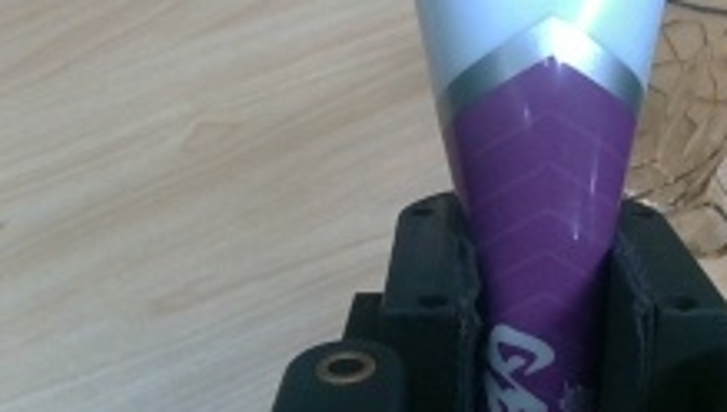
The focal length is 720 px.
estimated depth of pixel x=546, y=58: 0.081 m
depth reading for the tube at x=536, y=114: 0.082 m
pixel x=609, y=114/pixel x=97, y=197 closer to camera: pixel x=609, y=114
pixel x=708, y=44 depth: 0.167 m
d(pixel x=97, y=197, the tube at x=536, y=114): 0.208 m
